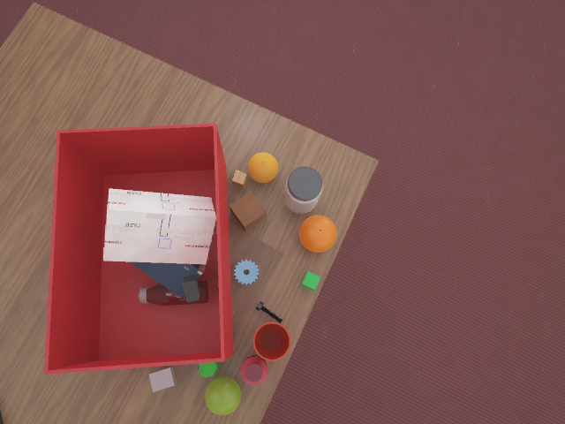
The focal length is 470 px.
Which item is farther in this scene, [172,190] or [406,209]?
[406,209]

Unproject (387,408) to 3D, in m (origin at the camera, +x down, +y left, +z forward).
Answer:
(0.615, -0.328, 1.466)

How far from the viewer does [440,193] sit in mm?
1645

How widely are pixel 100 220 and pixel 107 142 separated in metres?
0.194

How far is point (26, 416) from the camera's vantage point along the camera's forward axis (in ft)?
2.831

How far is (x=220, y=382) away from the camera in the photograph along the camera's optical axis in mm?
844

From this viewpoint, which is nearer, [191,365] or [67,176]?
[67,176]

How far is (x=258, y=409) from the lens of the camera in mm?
882

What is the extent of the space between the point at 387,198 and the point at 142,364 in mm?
1139

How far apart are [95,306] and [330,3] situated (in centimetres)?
145.8

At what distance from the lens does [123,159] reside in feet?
2.943

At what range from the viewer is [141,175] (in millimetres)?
979

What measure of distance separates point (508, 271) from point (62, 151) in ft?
4.678

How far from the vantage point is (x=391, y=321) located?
153.1cm

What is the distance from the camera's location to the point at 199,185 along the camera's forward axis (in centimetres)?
97.9

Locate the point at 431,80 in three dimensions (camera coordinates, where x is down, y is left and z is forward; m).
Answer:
(-0.490, -0.556, 1.750)

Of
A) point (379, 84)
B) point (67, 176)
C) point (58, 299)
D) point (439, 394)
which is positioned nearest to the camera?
point (58, 299)

